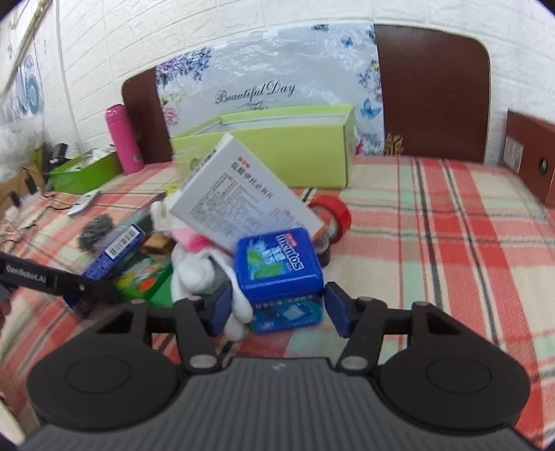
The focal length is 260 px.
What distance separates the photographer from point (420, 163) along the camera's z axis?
0.371 meters

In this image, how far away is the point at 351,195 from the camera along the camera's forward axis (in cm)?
32.9

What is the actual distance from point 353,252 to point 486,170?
319mm

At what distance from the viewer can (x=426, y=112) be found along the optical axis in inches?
14.49

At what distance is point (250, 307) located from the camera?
0.131 meters

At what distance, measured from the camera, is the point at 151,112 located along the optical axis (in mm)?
560

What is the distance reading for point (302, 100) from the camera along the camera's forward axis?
0.437 m

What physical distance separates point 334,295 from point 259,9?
525mm

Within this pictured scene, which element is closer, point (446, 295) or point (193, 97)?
point (446, 295)

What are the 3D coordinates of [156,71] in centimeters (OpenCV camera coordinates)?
(-29.5, -37.2, 49.1)

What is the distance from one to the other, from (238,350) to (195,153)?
1.030 ft

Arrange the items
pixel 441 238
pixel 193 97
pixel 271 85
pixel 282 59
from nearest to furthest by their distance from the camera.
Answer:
pixel 441 238 → pixel 282 59 → pixel 271 85 → pixel 193 97

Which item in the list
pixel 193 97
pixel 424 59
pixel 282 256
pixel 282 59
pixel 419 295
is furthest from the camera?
pixel 193 97

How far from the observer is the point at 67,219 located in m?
0.426

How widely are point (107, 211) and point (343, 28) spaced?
543mm

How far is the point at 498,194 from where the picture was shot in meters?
0.270

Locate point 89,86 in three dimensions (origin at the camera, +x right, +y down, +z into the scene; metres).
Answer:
(-0.637, -0.469, 0.595)

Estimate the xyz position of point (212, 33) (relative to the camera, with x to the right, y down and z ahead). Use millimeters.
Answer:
(-141, -411, 424)

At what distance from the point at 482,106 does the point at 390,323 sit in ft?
1.537

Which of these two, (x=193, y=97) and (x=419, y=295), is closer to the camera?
(x=419, y=295)

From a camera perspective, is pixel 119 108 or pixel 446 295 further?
pixel 119 108

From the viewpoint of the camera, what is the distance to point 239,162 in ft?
0.449

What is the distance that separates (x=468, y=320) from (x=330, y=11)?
0.502 metres
